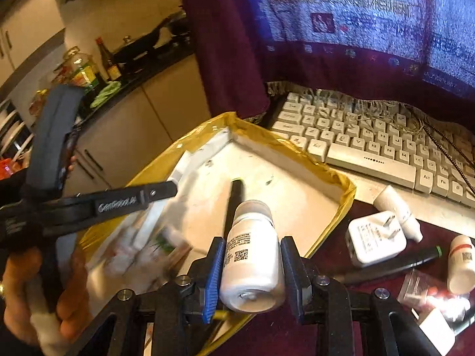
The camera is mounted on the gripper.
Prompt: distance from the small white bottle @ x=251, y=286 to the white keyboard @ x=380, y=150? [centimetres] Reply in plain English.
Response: Straight line: 20.6 cm.

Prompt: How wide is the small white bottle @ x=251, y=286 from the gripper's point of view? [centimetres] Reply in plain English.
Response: Best guess: 3.0 cm.

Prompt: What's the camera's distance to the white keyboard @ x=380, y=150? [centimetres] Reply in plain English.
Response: The camera is 19.6 cm from the white keyboard @ x=380, y=150.

